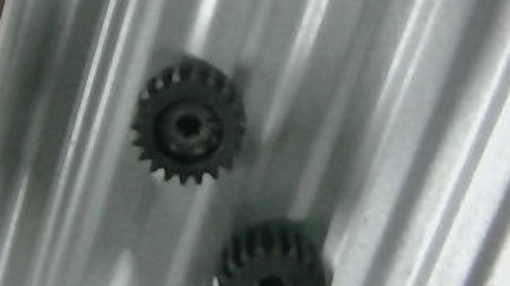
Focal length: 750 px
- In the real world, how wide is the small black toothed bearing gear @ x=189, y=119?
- 1.9 cm
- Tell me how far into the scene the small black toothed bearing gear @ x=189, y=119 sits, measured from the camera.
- 13.5 cm
